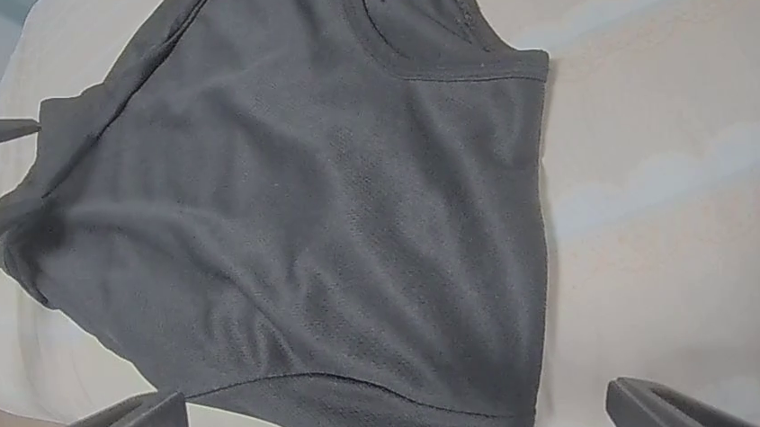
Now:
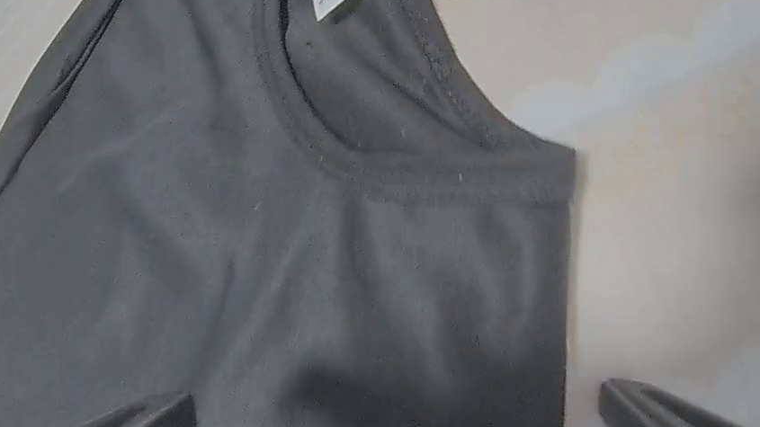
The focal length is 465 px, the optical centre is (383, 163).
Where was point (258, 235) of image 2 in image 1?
[346, 121]
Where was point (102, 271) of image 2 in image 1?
[218, 161]
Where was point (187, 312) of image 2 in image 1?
[291, 175]
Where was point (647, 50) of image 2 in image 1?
[595, 4]
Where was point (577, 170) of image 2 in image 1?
[549, 67]
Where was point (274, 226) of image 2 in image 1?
[358, 115]
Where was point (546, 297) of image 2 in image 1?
[527, 138]
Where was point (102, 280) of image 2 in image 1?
[218, 167]
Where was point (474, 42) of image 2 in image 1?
[492, 1]
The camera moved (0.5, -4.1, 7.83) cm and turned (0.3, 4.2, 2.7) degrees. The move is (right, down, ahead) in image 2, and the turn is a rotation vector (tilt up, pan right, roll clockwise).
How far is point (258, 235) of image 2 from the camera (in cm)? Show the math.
Match in image 1: (346, 121)
Lens distortion: small
Without the rotation = (346, 121) rotated by (-0.3, -4.2, -2.7) degrees = (310, 126)
Shift in y = 126 - 235 = -109 px
Pixels from centre = 126 - 163 = -37 px
Depth = (focal length × move down - pixels from centre × move ahead) / shift = (465 × (-4.1) - (-37) × 7.83) / (-109) = (-1906.5 - (-289.71)) / (-109) = -1616.79 / (-109) = 14.8 cm
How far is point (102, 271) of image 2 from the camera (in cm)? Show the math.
Match in image 1: (218, 161)
Lens distortion: too large to triangulate
Depth by eye ≈ 18.0 cm
